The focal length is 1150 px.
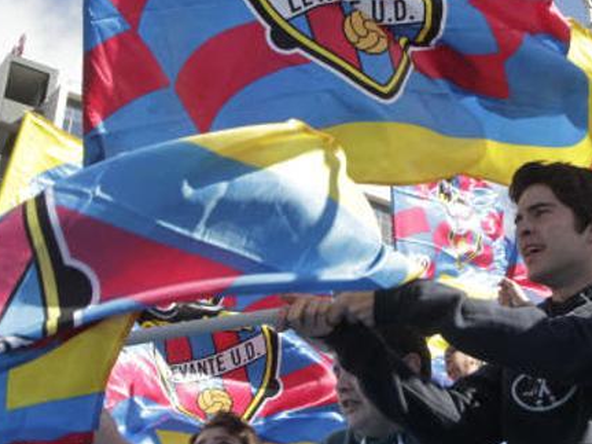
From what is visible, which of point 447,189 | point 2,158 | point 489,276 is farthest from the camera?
point 2,158

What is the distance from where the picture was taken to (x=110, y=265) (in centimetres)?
327

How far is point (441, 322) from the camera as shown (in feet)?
8.04

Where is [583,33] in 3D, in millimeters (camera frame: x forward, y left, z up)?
(6442, -1637, 1077)

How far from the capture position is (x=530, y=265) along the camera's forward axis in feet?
9.63

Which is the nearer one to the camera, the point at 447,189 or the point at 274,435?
the point at 274,435

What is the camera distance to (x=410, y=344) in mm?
3328

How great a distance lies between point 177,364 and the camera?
8761 millimetres

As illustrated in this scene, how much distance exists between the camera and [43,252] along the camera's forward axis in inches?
130

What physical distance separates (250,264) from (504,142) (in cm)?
181

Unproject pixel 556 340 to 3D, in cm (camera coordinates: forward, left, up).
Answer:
(243, -56, -25)

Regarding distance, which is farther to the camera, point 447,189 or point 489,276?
point 447,189

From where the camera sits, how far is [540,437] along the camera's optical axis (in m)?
2.61

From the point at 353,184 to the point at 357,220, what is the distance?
12.0 inches

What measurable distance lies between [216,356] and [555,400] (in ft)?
21.6

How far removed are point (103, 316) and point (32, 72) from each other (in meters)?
49.3

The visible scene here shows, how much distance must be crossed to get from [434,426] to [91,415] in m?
0.92

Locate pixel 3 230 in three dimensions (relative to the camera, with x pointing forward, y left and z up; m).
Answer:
(3.42, 0.84, -0.02)

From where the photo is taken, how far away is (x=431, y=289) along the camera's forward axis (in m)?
2.50

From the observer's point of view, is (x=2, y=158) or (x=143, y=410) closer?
(x=143, y=410)

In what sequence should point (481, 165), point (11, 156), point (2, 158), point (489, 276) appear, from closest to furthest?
point (481, 165)
point (11, 156)
point (489, 276)
point (2, 158)

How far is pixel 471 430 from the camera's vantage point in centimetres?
289

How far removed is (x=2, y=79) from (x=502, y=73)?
158 feet
